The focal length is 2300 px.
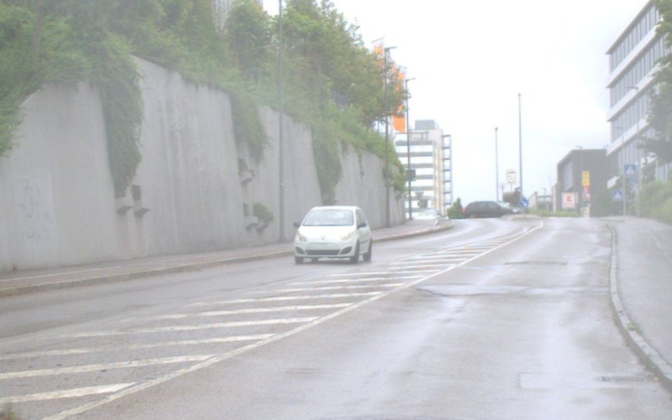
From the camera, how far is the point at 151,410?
17954mm

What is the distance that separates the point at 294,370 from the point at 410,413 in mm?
5082

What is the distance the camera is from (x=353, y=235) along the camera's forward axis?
193ft

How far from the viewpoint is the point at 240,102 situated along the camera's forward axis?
69728 mm

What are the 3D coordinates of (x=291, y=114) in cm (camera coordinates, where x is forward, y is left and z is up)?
(7686, 150, 317)

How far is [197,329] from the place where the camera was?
29239mm

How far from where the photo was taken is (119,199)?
184 feet

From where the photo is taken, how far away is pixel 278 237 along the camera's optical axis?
72.7 meters

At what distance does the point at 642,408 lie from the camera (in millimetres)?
18137

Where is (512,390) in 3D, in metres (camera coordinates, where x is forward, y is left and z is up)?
(19.77, -1.52, -1.54)

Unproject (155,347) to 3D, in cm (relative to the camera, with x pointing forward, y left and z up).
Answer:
(2544, 200, -152)

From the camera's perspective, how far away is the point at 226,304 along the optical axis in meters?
34.8

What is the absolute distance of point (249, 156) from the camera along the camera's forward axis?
6999 cm
